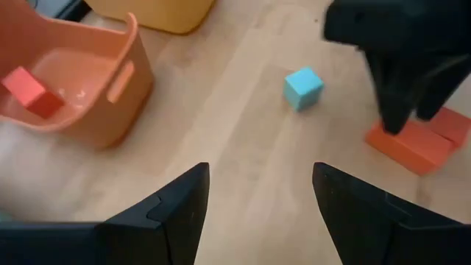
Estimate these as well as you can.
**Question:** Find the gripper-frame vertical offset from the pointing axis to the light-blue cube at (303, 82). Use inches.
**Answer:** 0.9 up

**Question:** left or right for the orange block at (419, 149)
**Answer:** right

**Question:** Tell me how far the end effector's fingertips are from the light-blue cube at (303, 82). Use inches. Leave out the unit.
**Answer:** 6.6

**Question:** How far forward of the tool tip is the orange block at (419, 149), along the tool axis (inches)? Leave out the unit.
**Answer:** 3.8

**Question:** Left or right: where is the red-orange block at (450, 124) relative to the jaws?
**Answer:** right

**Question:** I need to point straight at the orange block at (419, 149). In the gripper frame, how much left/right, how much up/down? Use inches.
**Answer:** 5.9 right, 1.1 down

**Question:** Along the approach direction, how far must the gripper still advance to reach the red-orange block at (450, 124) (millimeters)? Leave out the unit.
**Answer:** 111

